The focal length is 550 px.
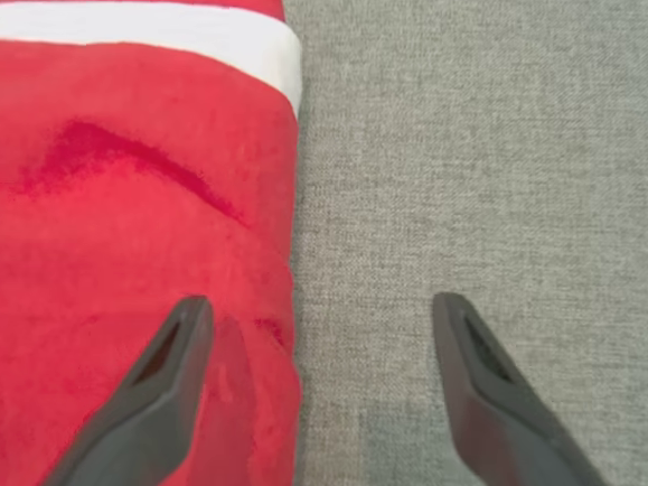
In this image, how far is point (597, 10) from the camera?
174mm

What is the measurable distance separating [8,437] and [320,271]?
85 millimetres

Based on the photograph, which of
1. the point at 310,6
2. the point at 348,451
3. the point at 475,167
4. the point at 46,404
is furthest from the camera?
the point at 310,6

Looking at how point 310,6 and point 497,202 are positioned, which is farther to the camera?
point 310,6

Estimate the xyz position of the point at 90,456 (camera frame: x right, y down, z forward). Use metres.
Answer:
(-0.030, 0.028, 0.069)

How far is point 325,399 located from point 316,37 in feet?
0.366

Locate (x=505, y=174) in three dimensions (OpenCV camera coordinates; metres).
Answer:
(0.051, -0.019, 0.158)

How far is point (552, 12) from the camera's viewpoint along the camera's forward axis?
6.87 inches

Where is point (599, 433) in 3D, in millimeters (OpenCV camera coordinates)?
(68, 47, 136)

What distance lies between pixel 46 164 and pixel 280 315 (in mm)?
68

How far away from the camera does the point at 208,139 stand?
0.435 ft

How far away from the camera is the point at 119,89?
133mm

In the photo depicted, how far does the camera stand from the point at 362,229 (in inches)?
6.13

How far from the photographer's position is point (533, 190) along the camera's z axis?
0.511 feet

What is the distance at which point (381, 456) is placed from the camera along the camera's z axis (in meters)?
0.138

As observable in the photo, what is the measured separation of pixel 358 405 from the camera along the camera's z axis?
14.2cm

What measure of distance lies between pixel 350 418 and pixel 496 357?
6.1cm

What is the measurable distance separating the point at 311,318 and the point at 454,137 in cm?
6.7

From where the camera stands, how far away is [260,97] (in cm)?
13.9

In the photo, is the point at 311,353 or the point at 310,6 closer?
the point at 311,353

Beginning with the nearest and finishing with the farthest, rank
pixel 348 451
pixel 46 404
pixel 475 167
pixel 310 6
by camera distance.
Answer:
pixel 46 404, pixel 348 451, pixel 475 167, pixel 310 6

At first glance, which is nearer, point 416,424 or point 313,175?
point 416,424
